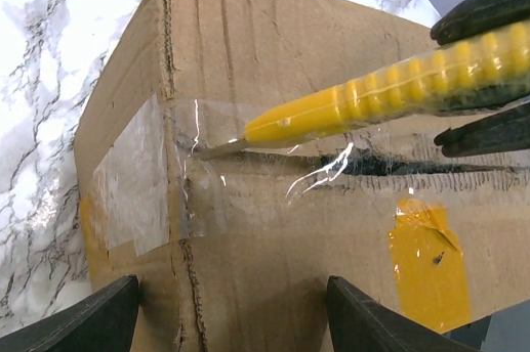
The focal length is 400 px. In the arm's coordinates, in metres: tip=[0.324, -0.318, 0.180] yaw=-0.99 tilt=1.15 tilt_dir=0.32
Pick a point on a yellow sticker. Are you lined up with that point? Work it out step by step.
Yellow sticker: at (425, 251)
Spot straight below the gripper: (230, 285)
Gap right in the image ~ 0.093 m
Gap up in the image ~ 0.017 m
Image right, in the arm's axes = (cos(yaw), sin(yaw)) = (cos(-0.99), sin(-0.99)) = (0.549, -0.836)
Image up, in the arm's axes = (-sin(yaw), cos(yaw)) = (0.836, 0.549)
Move = gap right * image right + gap up * image up = 0.093 * (0.549, -0.836) + 0.017 * (0.836, 0.549) = (0.065, -0.068) m
New position = tip + move = (0.324, -0.318) + (0.065, -0.068) = (0.389, -0.386) m
Distance to move = sqrt(0.065**2 + (-0.068)**2) = 0.094 m
Lined up (within 0.02 m)? 0.094 >= 0.02, so no
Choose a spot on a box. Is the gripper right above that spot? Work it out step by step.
Box: at (235, 240)
Spot straight below the gripper: (230, 285)
Gap right in the image ~ -0.007 m
Gap up in the image ~ 0.013 m
Image right, in the arm's axes = (cos(yaw), sin(yaw)) = (cos(-0.99), sin(-0.99)) = (0.549, -0.836)
Image up, in the arm's axes = (-sin(yaw), cos(yaw)) = (0.836, 0.549)
Move = gap right * image right + gap up * image up = -0.007 * (0.549, -0.836) + 0.013 * (0.836, 0.549) = (0.007, 0.013) m
New position = tip + move = (0.324, -0.318) + (0.007, 0.013) = (0.331, -0.305) m
Distance to move = sqrt(0.007**2 + 0.013**2) = 0.015 m
Lined up (within 0.02 m)? 0.015 < 0.02, so yes
